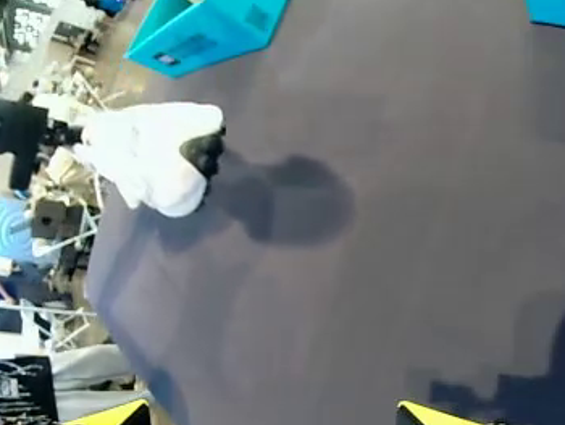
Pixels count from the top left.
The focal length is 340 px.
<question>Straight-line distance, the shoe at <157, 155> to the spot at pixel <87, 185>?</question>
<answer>2932 millimetres</answer>
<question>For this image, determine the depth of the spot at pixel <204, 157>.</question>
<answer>241 millimetres</answer>
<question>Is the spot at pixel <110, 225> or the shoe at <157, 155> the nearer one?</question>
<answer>the shoe at <157, 155></answer>
